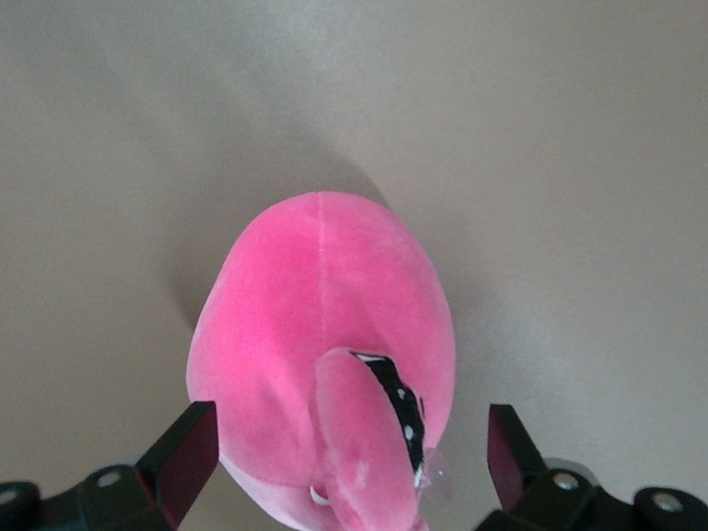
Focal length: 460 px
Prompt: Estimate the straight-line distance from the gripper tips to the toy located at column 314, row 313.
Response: 4.7 cm

